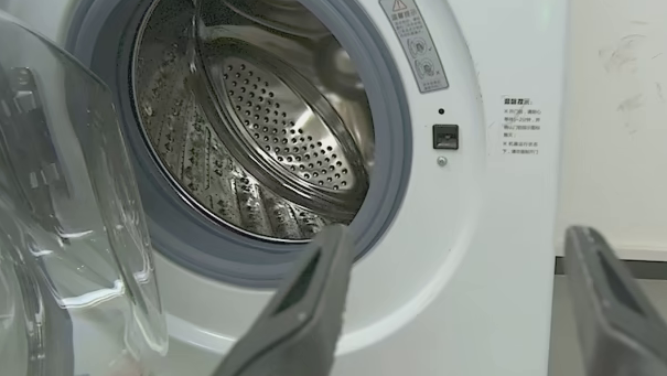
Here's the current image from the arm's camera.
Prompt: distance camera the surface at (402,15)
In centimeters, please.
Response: 43.9

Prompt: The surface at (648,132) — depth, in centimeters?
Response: 92.6

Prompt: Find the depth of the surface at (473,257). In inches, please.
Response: 18.8

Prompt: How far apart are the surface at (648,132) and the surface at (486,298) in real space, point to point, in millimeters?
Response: 654

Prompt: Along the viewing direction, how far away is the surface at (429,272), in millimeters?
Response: 516

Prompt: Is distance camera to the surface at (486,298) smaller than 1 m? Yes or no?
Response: Yes.

